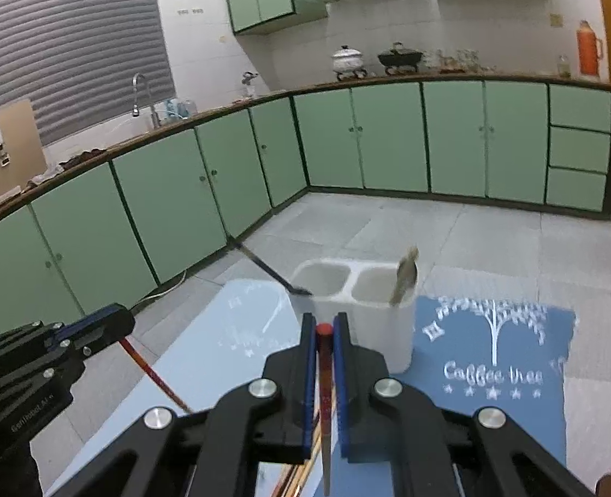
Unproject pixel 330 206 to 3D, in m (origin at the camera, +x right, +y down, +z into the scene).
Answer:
(0.162, -0.274, 2.202)

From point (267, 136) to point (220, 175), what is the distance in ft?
1.57

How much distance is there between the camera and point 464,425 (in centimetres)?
6.6

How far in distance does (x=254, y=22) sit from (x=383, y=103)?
4.061ft

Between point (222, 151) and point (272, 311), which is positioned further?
point (222, 151)

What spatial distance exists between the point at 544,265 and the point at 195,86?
242.7cm

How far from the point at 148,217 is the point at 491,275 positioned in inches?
62.46

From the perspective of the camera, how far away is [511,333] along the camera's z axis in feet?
1.28

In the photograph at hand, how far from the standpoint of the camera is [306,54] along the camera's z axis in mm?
2480

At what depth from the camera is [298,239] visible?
1.88 meters

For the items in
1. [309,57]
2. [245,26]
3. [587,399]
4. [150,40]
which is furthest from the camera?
[309,57]

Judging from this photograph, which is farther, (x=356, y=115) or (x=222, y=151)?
(x=356, y=115)

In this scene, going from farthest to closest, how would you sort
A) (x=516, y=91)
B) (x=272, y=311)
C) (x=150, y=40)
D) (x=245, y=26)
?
(x=245, y=26)
(x=150, y=40)
(x=516, y=91)
(x=272, y=311)

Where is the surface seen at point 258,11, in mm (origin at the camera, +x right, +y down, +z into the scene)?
(-377, -1764, 2033)

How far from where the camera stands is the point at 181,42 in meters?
1.94

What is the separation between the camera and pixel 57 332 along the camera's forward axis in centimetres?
15.9

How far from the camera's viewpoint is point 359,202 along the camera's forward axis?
2186 millimetres

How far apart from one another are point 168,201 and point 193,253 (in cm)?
32.5

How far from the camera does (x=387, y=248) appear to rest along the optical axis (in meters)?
1.62

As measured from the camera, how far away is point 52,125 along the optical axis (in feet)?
4.59

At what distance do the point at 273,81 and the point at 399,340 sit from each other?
9.444ft

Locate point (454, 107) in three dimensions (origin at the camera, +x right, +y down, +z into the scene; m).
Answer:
(0.814, -0.776, 1.605)

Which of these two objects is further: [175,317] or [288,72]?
[288,72]
